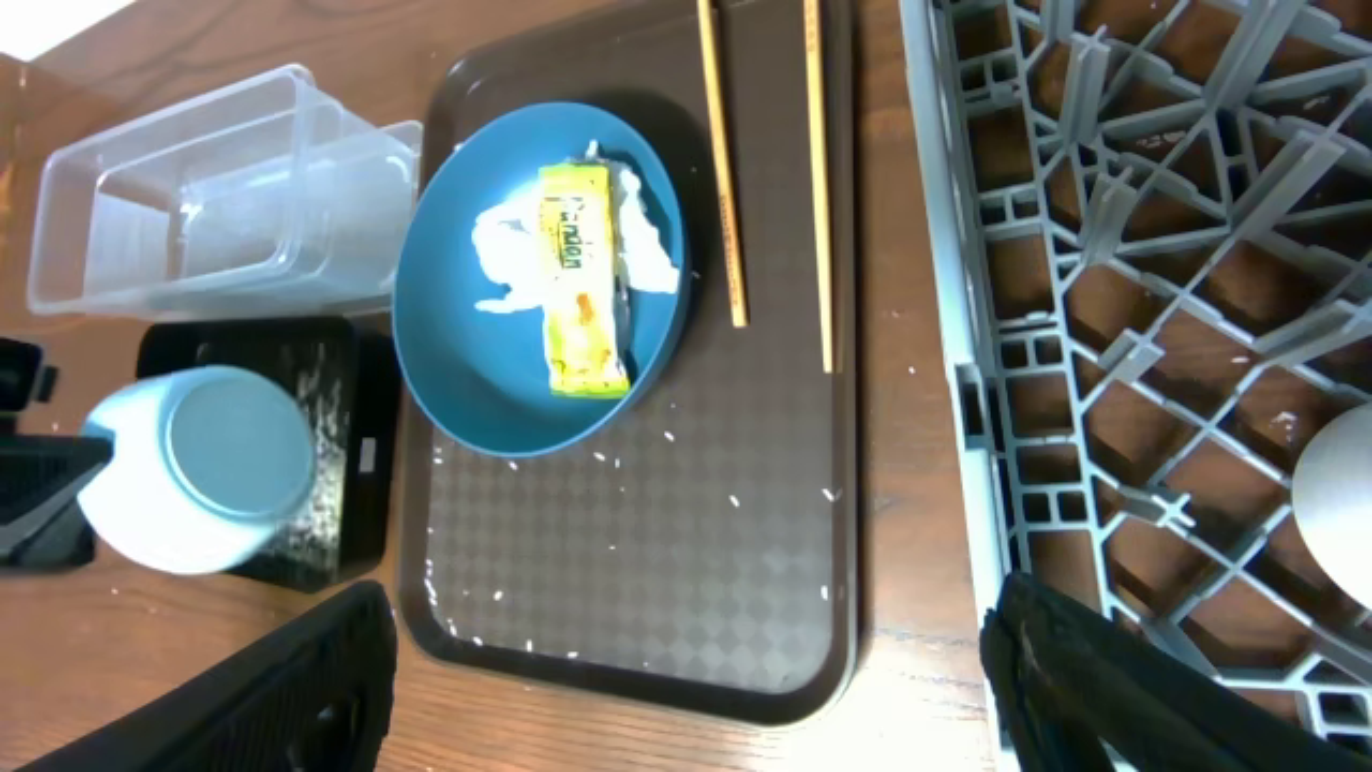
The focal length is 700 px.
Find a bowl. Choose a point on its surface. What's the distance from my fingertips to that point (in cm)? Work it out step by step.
Where the fingertips would meet: pixel (677, 638), depth ≈ 9.5 cm
Bowl: pixel (474, 363), depth ≈ 43.8 cm
Ahead = object depth - fingertip depth = 43.8 - 9.5 = 34.3 cm
Right of the fingertips ≈ -12.8 cm
Down from the fingertips ≈ -4.7 cm
Total distance = sqrt(ahead^2 + right^2 + down^2) = sqrt(34.3^2 + (-12.8)^2 + (-4.7)^2) = 36.9 cm
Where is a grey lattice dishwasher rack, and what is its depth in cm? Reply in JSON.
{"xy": [1197, 157], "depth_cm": 28.8}
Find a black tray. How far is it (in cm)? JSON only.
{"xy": [597, 580], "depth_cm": 40.2}
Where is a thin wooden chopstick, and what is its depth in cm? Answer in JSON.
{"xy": [725, 224], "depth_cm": 38.3}
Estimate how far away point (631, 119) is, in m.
0.42
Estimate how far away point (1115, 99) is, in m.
0.31
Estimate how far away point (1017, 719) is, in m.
0.09
